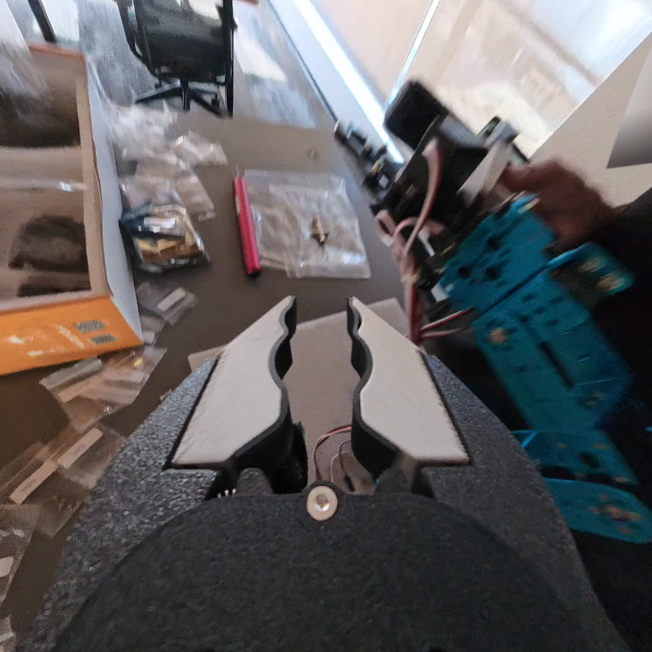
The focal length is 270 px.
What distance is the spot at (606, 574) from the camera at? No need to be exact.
9 in

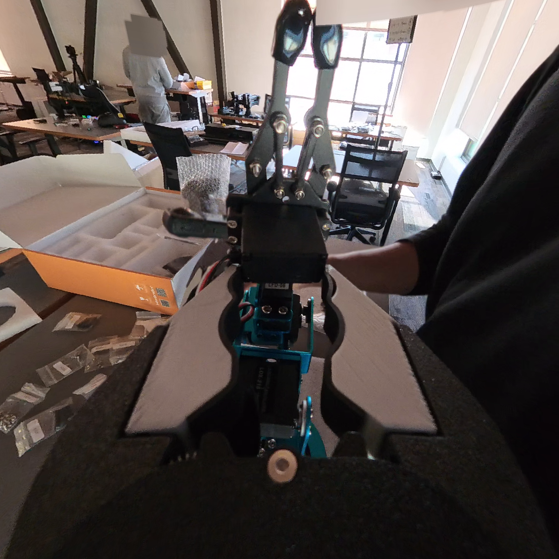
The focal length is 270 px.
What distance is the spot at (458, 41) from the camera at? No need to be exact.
175 in

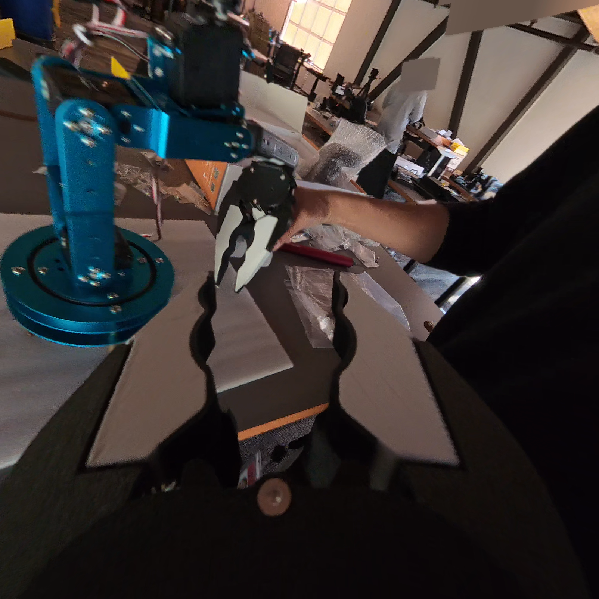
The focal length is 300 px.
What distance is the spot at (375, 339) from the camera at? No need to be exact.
4 in

